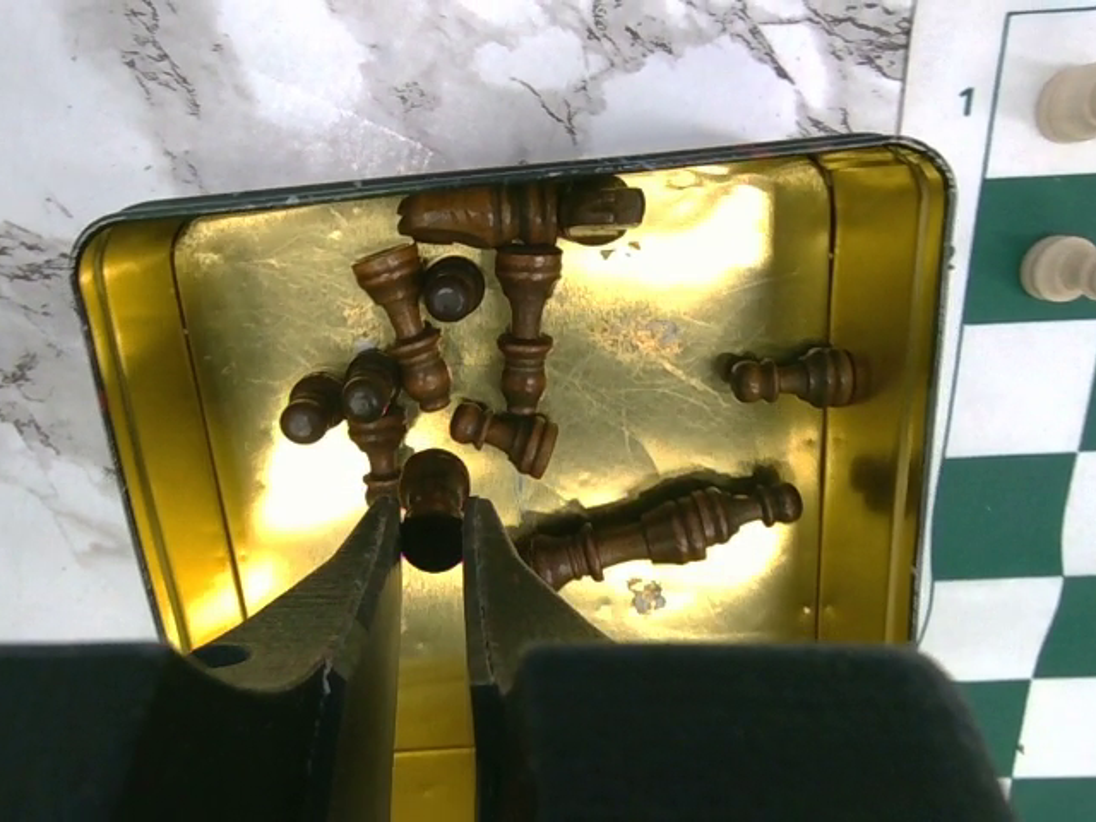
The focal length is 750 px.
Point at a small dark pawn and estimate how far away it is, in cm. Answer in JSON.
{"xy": [315, 398], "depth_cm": 18.2}
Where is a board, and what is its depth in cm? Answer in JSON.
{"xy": [1055, 540], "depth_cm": 21.1}
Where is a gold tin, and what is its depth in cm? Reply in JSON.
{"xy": [780, 257], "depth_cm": 18.9}
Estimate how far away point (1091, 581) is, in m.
0.214
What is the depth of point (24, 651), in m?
0.034
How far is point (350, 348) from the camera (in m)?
0.199
